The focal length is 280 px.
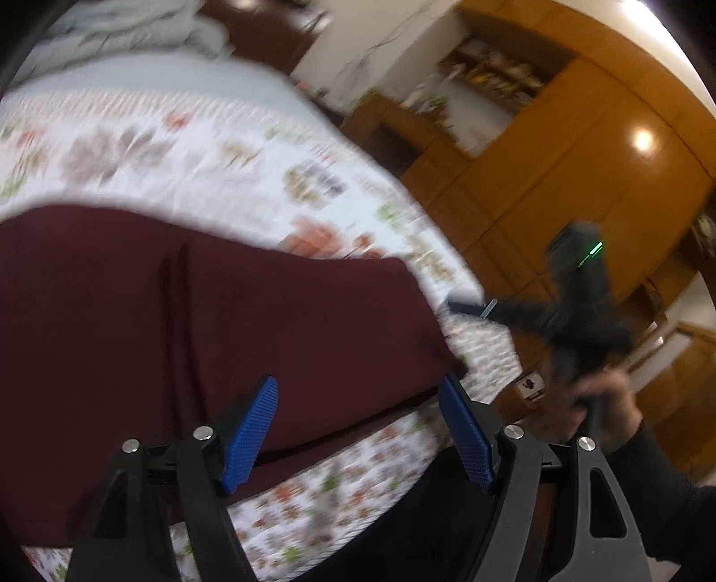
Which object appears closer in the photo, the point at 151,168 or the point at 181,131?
the point at 151,168

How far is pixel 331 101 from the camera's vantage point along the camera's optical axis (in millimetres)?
1693

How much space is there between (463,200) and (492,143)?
0.432 metres

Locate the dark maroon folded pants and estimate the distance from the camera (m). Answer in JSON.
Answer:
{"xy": [202, 323], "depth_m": 0.157}

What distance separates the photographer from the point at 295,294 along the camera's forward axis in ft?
0.723

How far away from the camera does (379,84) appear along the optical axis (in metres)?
1.848

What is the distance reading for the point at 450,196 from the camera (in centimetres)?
157.4

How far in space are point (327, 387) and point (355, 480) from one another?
0.246 feet

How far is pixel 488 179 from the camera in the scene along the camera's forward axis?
1.383m

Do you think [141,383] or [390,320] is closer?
[141,383]

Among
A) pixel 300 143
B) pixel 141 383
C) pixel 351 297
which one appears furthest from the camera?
pixel 300 143

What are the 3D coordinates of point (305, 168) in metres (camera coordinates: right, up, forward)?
(-0.090, 0.240, 0.434)

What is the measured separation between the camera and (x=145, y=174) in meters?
0.210

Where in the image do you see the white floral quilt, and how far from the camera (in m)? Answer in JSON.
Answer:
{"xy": [179, 143], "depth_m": 0.277}

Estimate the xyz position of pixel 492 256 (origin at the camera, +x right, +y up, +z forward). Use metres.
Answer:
(0.789, 0.284, 1.442)

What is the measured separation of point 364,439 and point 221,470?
0.516 ft

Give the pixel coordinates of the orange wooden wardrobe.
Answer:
(582, 157)

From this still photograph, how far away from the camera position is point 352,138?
206.3 cm

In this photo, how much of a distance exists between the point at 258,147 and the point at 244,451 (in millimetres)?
461

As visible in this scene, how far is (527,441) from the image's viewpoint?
2.48 inches
